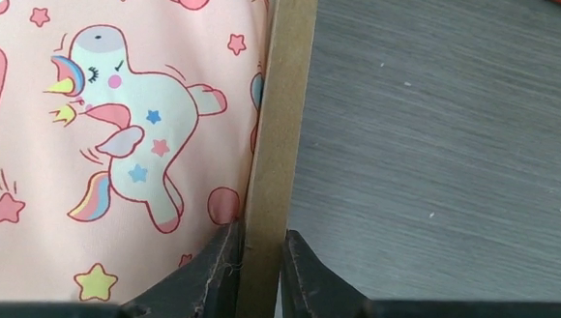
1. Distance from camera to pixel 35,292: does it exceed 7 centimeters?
Yep.
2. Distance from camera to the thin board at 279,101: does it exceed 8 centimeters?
Yep.
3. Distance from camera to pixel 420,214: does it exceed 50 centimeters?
Nope.
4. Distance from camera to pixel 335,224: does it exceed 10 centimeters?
Yep.
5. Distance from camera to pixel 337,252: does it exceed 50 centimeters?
Nope.
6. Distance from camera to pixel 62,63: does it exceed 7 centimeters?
Yep.
